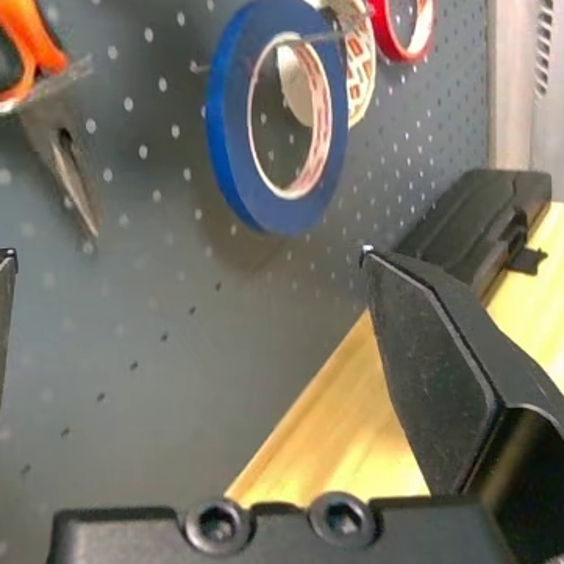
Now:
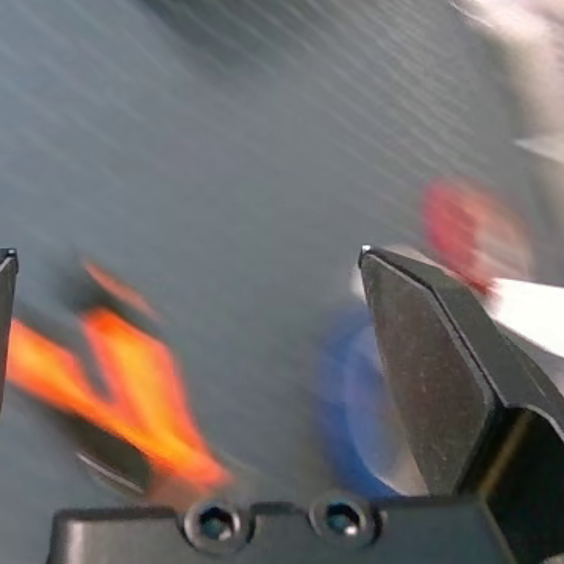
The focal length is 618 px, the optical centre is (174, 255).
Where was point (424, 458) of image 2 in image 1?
on the gripper
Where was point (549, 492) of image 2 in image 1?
on the gripper
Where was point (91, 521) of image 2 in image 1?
on the gripper
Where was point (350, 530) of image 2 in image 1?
on the gripper
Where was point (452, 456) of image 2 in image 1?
on the gripper
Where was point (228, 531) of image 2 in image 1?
on the gripper
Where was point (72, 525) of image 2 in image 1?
on the gripper
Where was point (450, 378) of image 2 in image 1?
on the gripper
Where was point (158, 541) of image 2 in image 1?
on the gripper
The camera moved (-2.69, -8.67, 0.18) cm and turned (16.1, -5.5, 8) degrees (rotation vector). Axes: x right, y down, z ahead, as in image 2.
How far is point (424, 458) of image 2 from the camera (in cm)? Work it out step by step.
Same point in image 1: it moves with the camera, so can't triangulate
Estimated depth ~ 10.1 cm
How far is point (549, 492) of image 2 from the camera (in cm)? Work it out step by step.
Same point in image 1: it moves with the camera, so can't triangulate
Estimated depth ~ 7.7 cm
